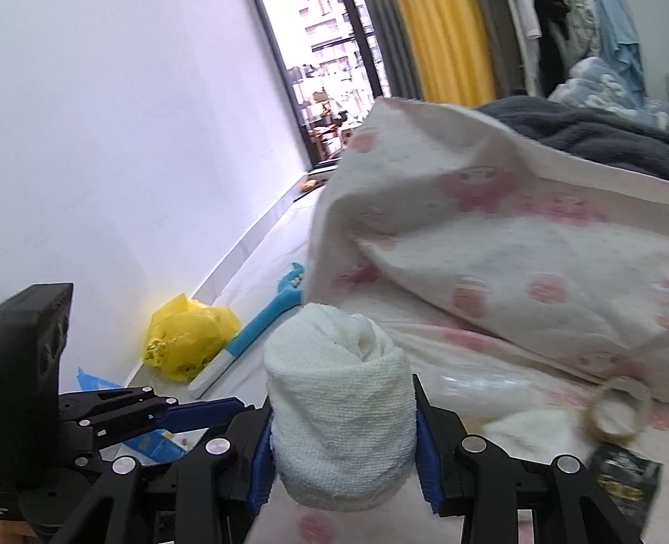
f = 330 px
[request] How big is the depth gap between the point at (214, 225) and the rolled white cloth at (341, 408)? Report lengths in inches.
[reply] 52 inches
